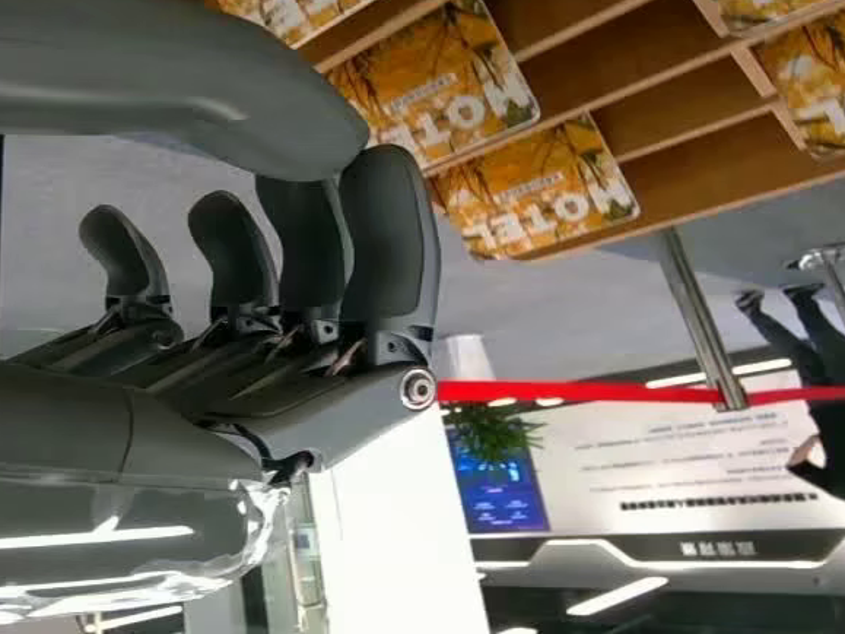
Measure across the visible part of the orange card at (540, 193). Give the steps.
Real size: about 5.8 cm
Edges: (455, 226), (616, 164)
Size in pixels = sqrt((616 - 455)^2 + (226 - 164)^2) = 173 px
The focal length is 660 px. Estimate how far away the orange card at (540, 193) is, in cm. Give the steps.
Depth = focal length * real size / size in pixels = 660 * 5.8 / 173 = 22.1 cm
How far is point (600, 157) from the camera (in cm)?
21.5
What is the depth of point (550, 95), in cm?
20.3
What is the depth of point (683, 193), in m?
0.23
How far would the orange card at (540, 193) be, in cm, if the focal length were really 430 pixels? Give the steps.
Depth = focal length * real size / size in pixels = 430 * 5.8 / 173 = 14.4 cm
